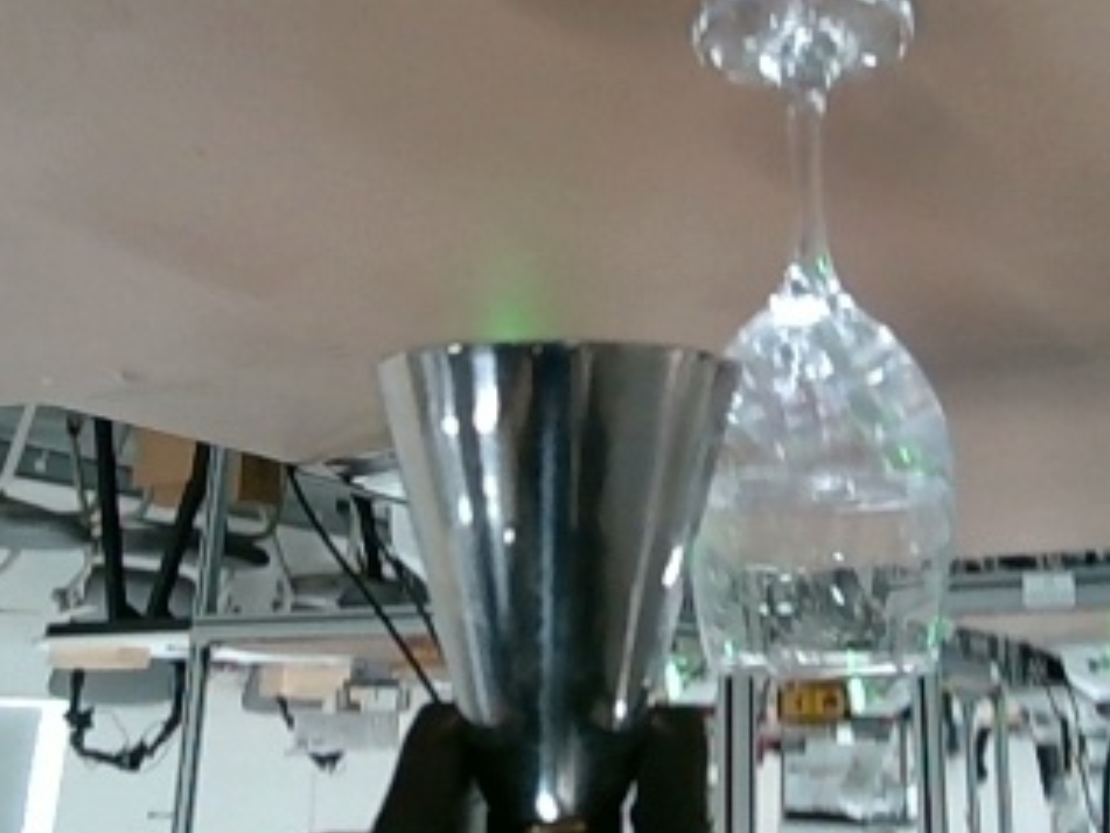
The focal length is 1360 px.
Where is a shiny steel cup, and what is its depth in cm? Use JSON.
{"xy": [555, 463], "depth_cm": 13.4}
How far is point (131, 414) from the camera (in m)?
0.94
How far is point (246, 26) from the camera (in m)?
0.43
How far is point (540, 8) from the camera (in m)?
0.42
